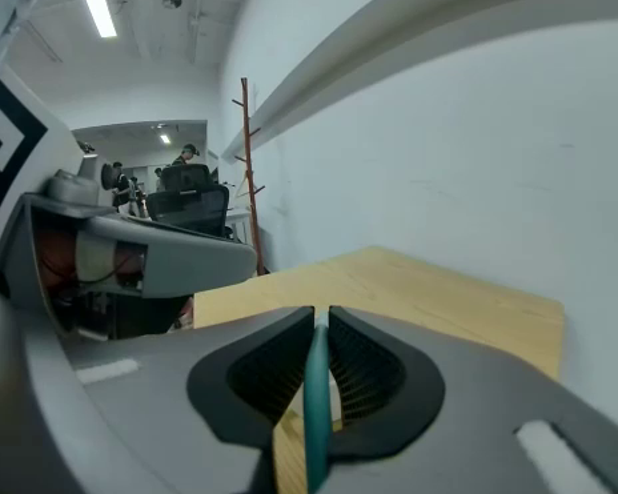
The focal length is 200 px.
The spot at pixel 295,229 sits 1.30 m from the camera.
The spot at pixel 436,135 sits 0.41 m from the camera.
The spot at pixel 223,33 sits 1.68 m from the camera.
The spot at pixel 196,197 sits 1.09 m from the camera.
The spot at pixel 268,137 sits 1.38 m from the camera.
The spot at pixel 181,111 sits 2.47 m from the camera.
